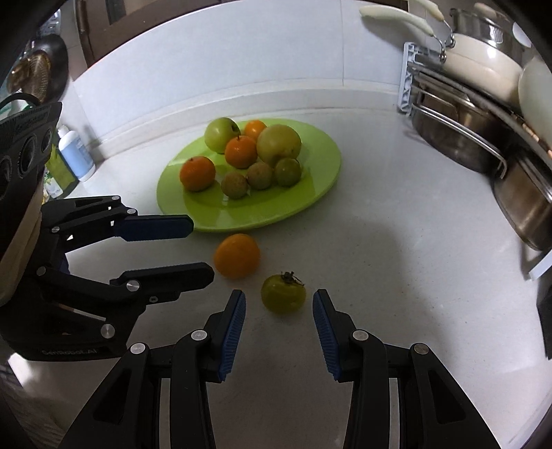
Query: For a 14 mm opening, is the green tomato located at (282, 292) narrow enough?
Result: no
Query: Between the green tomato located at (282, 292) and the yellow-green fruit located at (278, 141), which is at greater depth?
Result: That would be the yellow-green fruit.
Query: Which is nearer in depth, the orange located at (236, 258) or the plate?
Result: Should be the orange.
